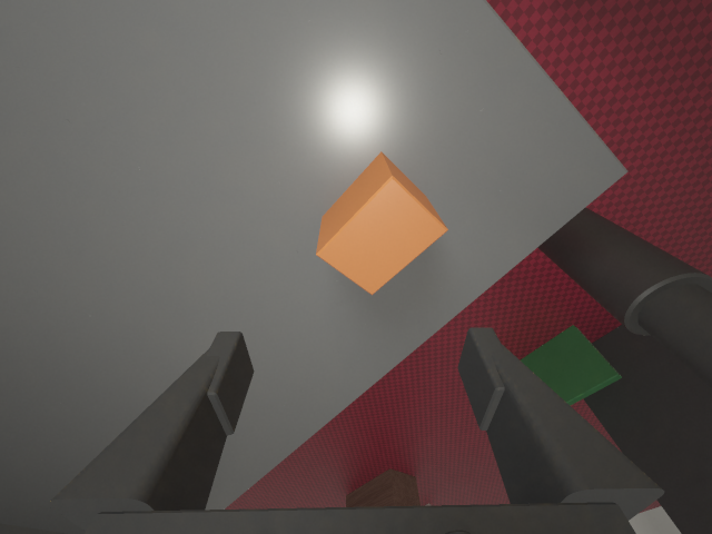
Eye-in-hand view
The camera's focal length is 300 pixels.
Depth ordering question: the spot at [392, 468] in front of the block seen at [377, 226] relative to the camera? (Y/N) N
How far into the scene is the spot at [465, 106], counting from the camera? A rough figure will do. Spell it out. Twenty-three centimetres
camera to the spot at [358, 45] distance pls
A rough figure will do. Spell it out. Twenty-one centimetres
